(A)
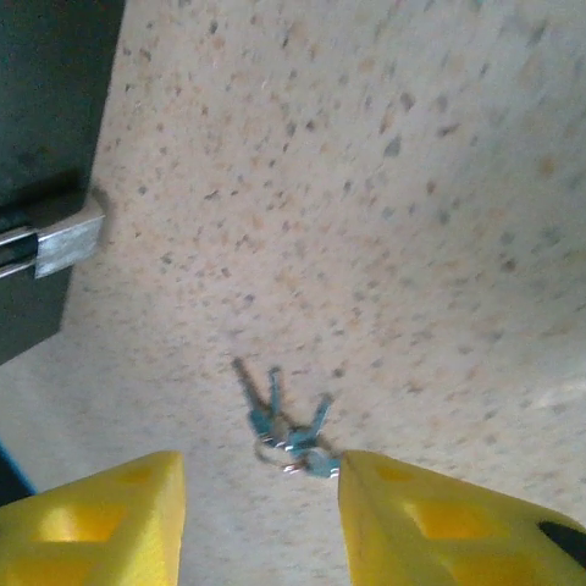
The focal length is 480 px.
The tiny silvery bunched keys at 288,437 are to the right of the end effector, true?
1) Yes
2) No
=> 1
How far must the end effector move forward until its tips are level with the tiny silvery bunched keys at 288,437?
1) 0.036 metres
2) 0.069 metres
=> 2
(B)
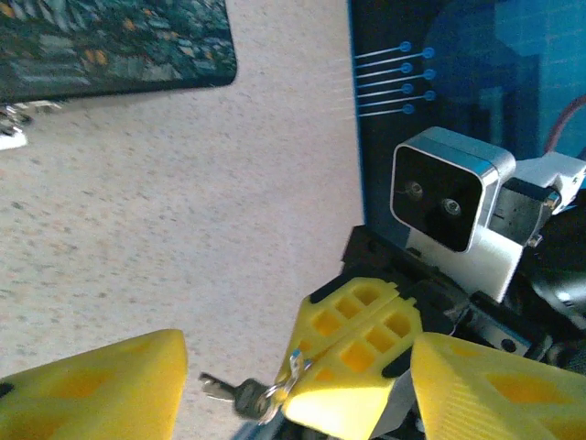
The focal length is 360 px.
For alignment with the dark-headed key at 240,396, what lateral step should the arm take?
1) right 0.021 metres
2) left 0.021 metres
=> 2
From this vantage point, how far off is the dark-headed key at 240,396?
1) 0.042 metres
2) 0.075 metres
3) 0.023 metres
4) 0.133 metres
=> 4
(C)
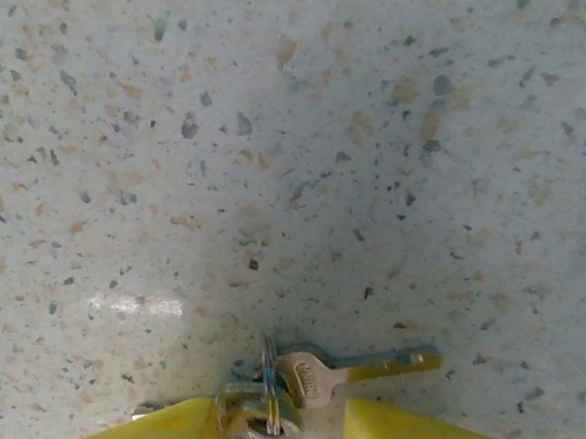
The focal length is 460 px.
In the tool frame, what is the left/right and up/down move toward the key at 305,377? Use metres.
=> Right 0.005 metres, up 0.009 metres.
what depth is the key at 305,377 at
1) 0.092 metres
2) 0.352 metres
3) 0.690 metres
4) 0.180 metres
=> 1
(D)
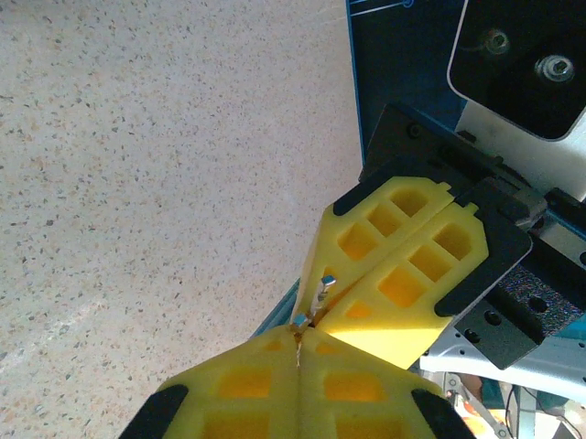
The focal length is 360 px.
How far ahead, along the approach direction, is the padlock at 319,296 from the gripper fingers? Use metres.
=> 0.012 metres.
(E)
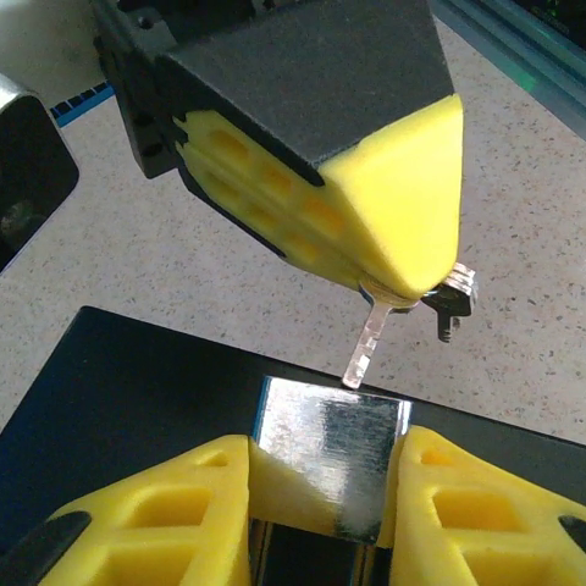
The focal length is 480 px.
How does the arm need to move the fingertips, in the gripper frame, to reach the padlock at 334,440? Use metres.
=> Right 0.002 metres, up 0.010 metres, back 0.003 metres.
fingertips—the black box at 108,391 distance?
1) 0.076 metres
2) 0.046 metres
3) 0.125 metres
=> 1
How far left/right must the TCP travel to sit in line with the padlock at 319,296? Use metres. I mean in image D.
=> Right 0.006 metres.
